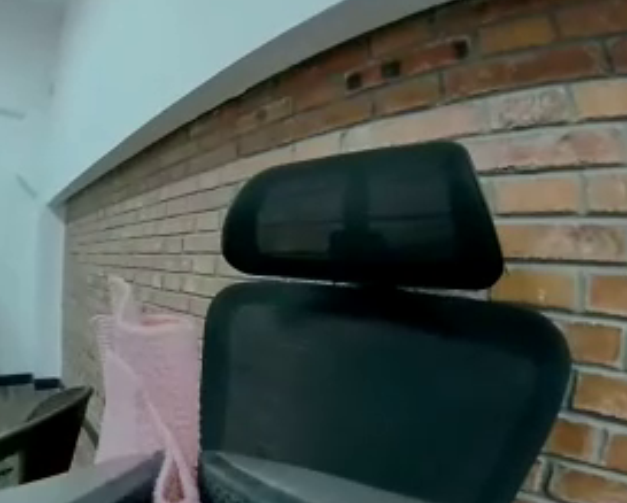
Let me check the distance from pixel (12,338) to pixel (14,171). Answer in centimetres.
~142.6cm.

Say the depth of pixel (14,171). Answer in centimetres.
~206.7cm.

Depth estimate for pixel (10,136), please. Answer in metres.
~2.035m.

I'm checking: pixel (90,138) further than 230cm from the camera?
No.

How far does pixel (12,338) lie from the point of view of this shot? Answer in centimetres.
~199.7cm.

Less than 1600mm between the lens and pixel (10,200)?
No.

